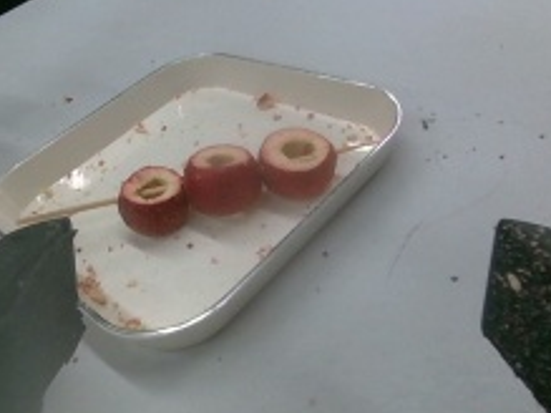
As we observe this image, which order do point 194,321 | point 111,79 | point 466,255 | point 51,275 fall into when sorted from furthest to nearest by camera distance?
point 111,79 → point 466,255 → point 194,321 → point 51,275

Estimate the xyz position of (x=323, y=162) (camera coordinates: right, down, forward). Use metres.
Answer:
(0.017, -0.016, 0.207)

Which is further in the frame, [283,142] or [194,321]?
[283,142]

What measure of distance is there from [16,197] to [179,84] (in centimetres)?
10.9

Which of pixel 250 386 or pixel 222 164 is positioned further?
pixel 222 164

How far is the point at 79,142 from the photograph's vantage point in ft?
0.90

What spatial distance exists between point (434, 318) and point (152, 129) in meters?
0.18

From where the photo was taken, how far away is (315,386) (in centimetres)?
16.0

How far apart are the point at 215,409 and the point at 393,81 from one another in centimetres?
18.1

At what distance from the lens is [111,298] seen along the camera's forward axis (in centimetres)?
19.9

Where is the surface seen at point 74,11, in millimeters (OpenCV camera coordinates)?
(-180, -174, 475)

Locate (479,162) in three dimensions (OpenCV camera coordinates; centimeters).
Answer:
(7.8, -1.7, 21.7)

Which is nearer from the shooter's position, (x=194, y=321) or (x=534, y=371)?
(x=534, y=371)

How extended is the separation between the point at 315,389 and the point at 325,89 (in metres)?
0.14

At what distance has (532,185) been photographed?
20.2 centimetres

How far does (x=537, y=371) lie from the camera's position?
0.09 metres

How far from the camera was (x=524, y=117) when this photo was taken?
0.759 feet

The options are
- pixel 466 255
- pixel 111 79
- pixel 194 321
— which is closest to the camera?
pixel 194 321

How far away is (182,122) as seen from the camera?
28.3 cm

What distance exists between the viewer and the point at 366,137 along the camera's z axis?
238 millimetres

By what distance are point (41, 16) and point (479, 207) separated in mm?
446

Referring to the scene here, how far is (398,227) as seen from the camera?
7.89 inches

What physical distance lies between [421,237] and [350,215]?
2.8 cm
